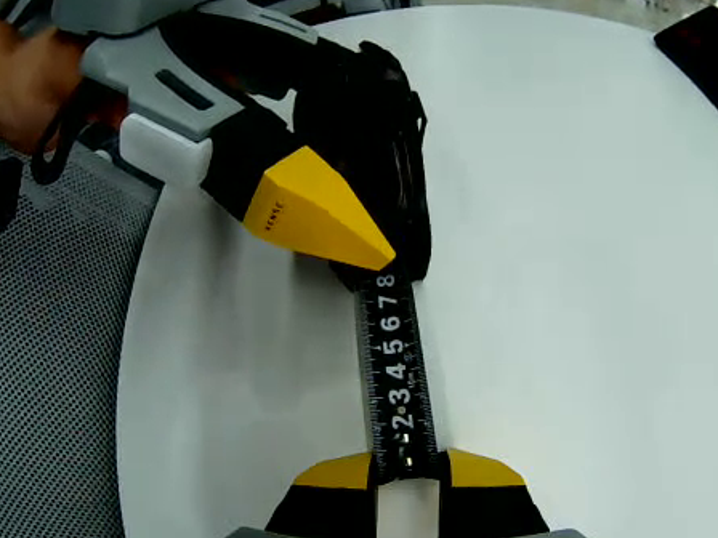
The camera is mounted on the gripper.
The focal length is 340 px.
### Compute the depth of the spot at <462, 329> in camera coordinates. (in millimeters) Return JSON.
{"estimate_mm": 143}

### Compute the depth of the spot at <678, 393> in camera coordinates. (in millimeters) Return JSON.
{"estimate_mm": 100}

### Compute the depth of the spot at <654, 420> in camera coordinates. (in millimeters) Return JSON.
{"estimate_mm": 99}

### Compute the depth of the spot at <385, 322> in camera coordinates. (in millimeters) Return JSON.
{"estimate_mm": 123}

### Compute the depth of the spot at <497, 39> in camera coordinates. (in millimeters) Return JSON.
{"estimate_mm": 266}

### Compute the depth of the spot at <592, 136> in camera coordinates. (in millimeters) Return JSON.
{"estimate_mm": 182}

